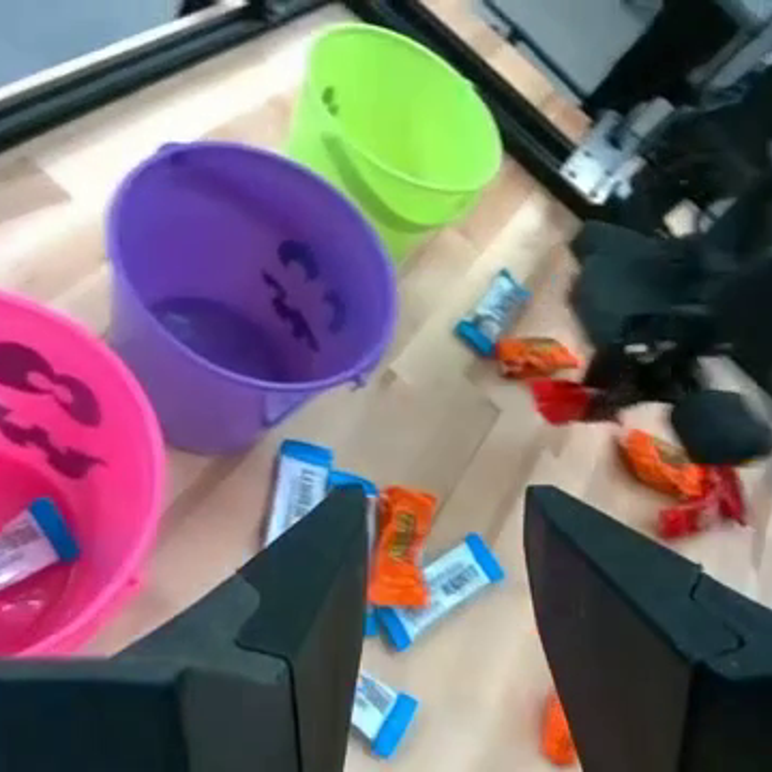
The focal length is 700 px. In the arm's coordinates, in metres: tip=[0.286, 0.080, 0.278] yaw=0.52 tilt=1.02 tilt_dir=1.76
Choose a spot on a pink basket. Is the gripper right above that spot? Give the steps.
Pink basket: at (131, 464)
Where the gripper would land: (127, 733)
Gap right in the picture ≈ -0.031 m
Gap up in the picture ≈ 0.088 m
Picture right, in the arm's axes = (cos(yaw), sin(yaw)) = (cos(0.52), sin(0.52)) = (0.868, 0.497)
Picture up, in the arm's axes = (-sin(yaw), cos(yaw)) = (-0.497, 0.868)
Move = gap right · picture right + gap up · picture up = -0.031 · (0.868, 0.497) + 0.088 · (-0.497, 0.868) = (-0.071, 0.061) m
New position = tip + move = (0.286, 0.080) + (-0.071, 0.061) = (0.215, 0.141) m
Distance to move = √((-0.071)² + 0.061²) = 0.094 m
Lined up (within 0.02 m)? 0.094 ≥ 0.02, so no
